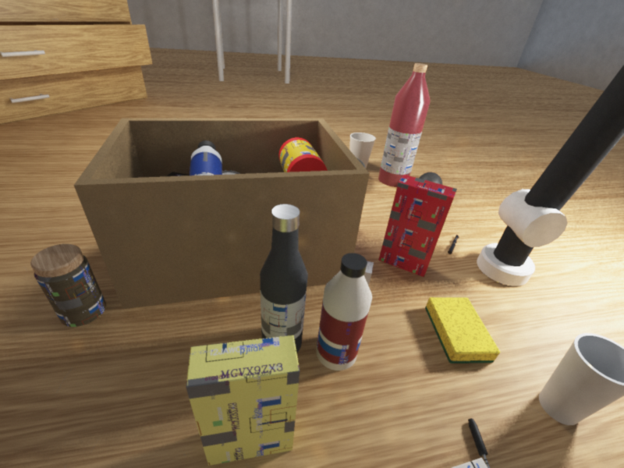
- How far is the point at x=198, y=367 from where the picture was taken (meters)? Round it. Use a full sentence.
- In this image, the depth of the point at x=198, y=367 is roughly 0.27 m.
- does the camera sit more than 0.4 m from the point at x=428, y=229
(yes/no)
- yes
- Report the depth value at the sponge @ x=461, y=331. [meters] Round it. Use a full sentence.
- The estimated depth of the sponge @ x=461, y=331 from the camera is 0.50 m.
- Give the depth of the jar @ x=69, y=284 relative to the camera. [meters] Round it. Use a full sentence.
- From the viewpoint of this photo, the jar @ x=69, y=284 is 0.44 m away.
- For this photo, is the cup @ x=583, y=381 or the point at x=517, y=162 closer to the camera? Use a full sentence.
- Depth-wise, of the cup @ x=583, y=381 and the point at x=517, y=162, the nearer is the cup @ x=583, y=381.
